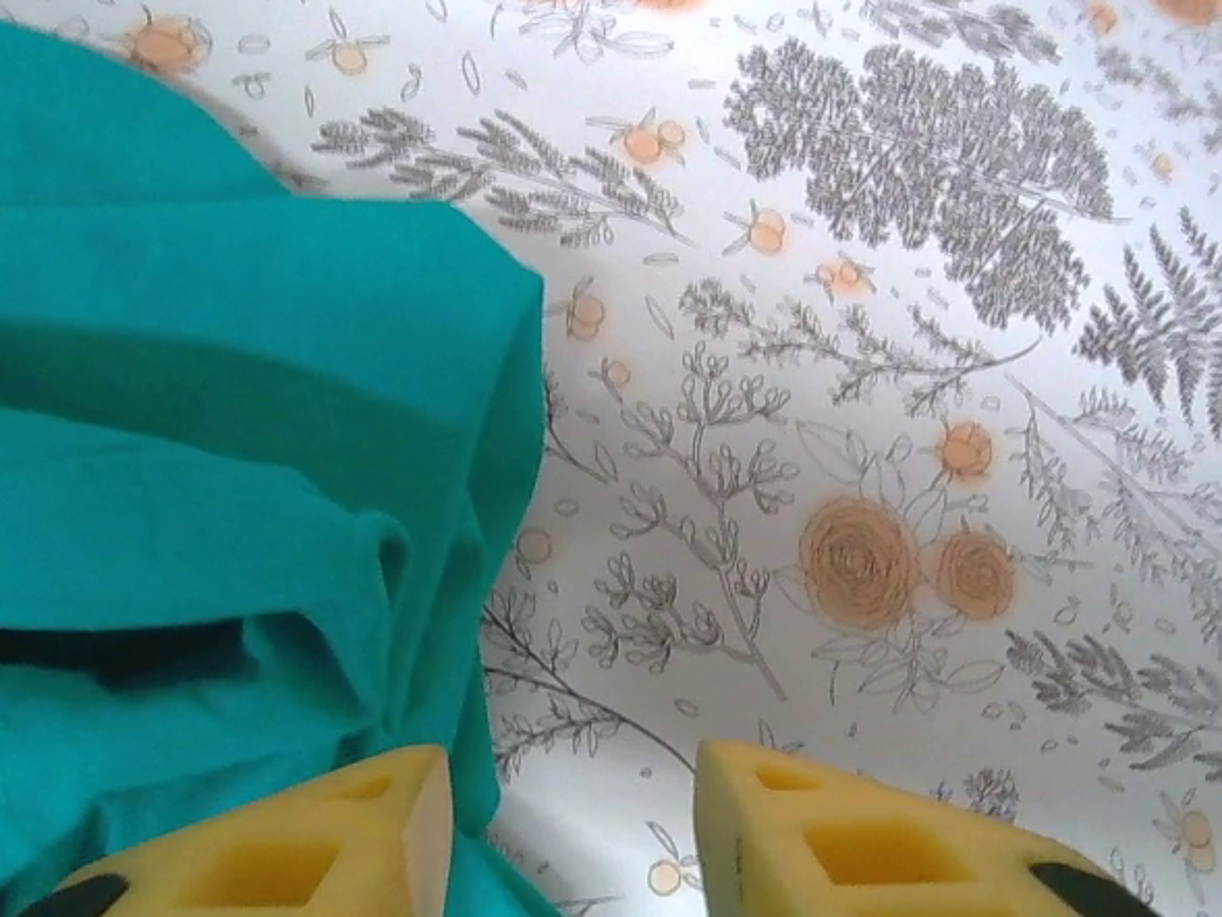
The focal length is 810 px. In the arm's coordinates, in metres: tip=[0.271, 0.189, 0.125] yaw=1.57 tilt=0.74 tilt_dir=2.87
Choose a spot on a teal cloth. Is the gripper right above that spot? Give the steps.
Teal cloth: at (218, 415)
Where the gripper would land: (468, 739)
Offset right in the image: about -0.054 m
Offset up in the image: about 0.062 m
Image right, in the arm's axes = (cos(yaw), sin(yaw)) = (cos(1.57), sin(1.57)) = (0.001, 1.000)
Image up, in the arm's axes = (-sin(yaw), cos(yaw)) = (-1.000, 0.001)
Move = offset right * image right + offset up * image up = -0.054 * (0.001, 1.000) + 0.062 * (-1.000, 0.001) = (-0.062, -0.054) m
Goal = tip + move = (0.271, 0.189) + (-0.062, -0.054) = (0.209, 0.135) m
Distance to move = sqrt((-0.062)^2 + (-0.054)^2) = 0.082 m
Lined up (within 0.02 m)? 0.082 >= 0.02, so no
